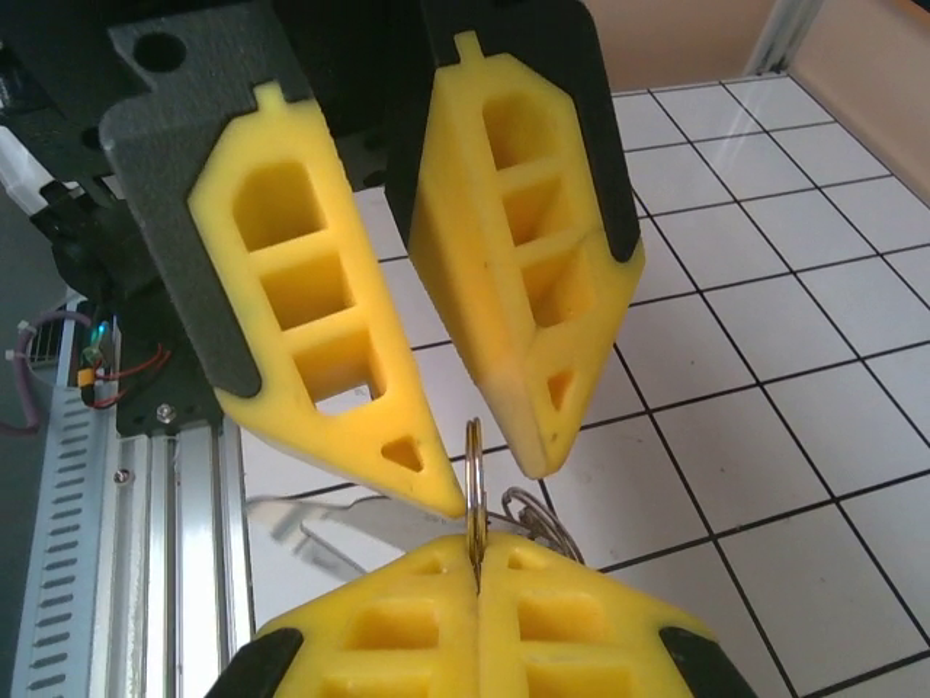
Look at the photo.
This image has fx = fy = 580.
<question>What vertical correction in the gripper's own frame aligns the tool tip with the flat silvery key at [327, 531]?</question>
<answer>down: 19.8 centimetres</answer>
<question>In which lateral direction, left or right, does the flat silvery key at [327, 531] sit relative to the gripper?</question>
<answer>left</answer>
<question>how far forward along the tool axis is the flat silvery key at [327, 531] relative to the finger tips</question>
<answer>21.6 centimetres</answer>
